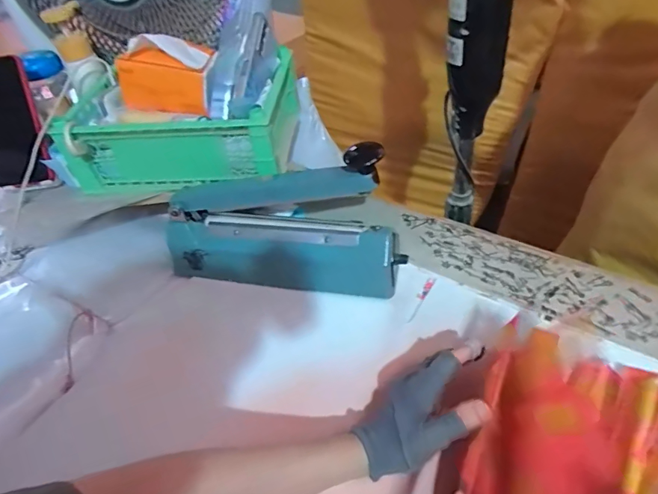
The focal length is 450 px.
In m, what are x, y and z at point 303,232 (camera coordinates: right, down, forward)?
(-0.032, -0.018, 0.559)

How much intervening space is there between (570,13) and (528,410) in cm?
66.0

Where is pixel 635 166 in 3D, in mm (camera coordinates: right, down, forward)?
(351, -92, 508)

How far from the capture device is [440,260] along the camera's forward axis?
0.583 meters

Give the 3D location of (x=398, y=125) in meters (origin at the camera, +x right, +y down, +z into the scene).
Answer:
(0.146, -0.256, 0.938)

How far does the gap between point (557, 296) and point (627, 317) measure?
0.231 feet

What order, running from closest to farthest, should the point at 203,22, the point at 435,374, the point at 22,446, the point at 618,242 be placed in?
the point at 435,374 → the point at 22,446 → the point at 618,242 → the point at 203,22

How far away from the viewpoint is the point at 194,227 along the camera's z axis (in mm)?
583

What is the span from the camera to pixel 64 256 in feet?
2.171

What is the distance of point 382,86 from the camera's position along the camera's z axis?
0.921 meters

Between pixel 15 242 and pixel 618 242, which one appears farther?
pixel 15 242

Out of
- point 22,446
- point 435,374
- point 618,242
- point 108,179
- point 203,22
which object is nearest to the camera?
point 435,374

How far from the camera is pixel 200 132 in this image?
54.2cm

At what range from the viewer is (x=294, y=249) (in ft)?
1.845

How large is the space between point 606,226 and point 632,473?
290mm

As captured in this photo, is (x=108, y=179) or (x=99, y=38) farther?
(x=99, y=38)

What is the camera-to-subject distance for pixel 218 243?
1.893 ft

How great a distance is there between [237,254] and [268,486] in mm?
299

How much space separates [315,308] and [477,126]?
325 millimetres

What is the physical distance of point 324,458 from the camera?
1.232ft

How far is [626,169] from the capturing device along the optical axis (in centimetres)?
52.5

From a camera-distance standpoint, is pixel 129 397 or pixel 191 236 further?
pixel 191 236

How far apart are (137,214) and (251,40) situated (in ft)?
1.103
